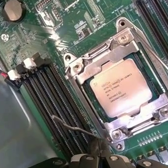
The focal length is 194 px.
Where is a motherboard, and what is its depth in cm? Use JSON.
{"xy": [72, 16], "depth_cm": 17.2}
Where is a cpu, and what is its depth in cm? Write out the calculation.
Position in the image: (121, 88)
Edge pixels: (99, 102), (142, 74)
Size in the image = √((142 − 99)² + (102 − 74)²) = 51 px
Actual size ≈ 4.3 cm
Depth = focal length × actual size ÷ size in the image = 194 × 4.3 ÷ 51 = 16.4 cm
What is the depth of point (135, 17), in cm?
15.8
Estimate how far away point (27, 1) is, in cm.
18.1
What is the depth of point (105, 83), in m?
0.166
